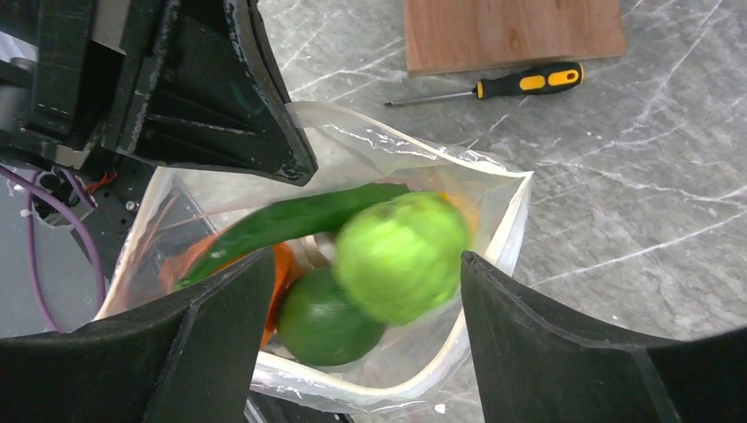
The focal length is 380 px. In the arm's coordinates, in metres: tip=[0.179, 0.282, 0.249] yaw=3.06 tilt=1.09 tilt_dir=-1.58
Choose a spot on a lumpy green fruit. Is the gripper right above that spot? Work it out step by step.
Lumpy green fruit: pixel (403, 241)
Spot straight below the gripper: (380, 264)
Gap right in the picture ≈ 0.011 m
Gap up in the picture ≈ 0.010 m
Picture right, in the arm's axes = (cos(yaw), sin(yaw)) = (cos(3.06), sin(3.06)) = (-0.997, 0.082)
Picture up, in the arm's axes = (-sin(yaw), cos(yaw)) = (-0.082, -0.997)
Move = gap right × picture right + gap up × picture up = 0.011 × (-0.997, 0.082) + 0.010 × (-0.082, -0.997) = (-0.012, -0.009) m
Goal = tip + move = (0.179, 0.282) + (-0.012, -0.009) = (0.167, 0.273) m
Distance to move = √((-0.012)² + (-0.009)²) = 0.015 m
Lined up (within 0.02 m)? 0.015 < 0.02, so yes
